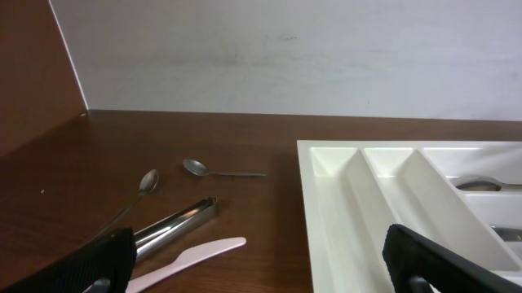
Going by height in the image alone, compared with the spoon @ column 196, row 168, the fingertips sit lower.
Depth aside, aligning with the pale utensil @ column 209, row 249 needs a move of 6 cm to the left and 16 cm down.
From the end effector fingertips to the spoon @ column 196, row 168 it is 34 cm.
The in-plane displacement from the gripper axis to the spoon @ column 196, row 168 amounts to 10 cm to the left and 14 cm down.
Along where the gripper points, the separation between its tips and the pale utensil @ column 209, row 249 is 14 cm.
